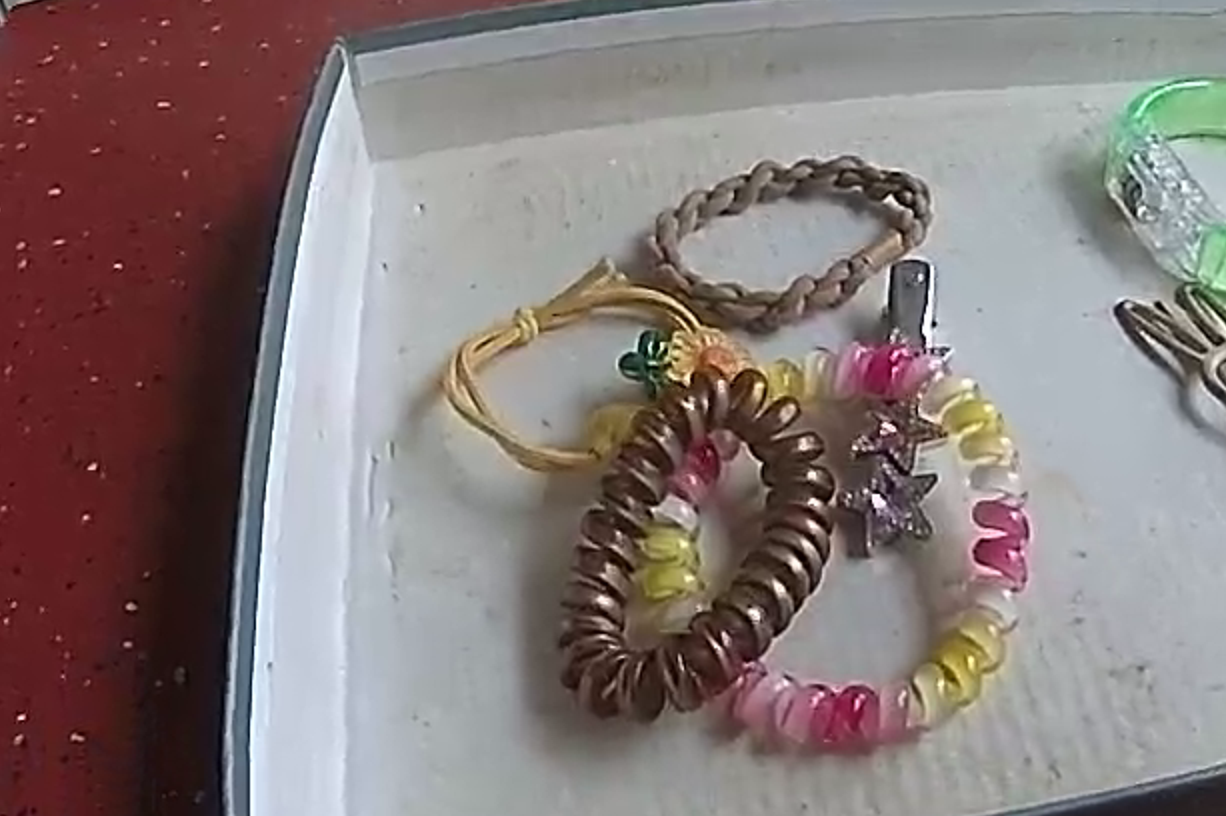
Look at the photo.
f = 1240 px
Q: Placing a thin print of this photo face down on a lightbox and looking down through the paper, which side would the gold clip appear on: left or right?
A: left
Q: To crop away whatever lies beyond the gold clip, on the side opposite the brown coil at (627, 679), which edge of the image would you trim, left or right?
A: right
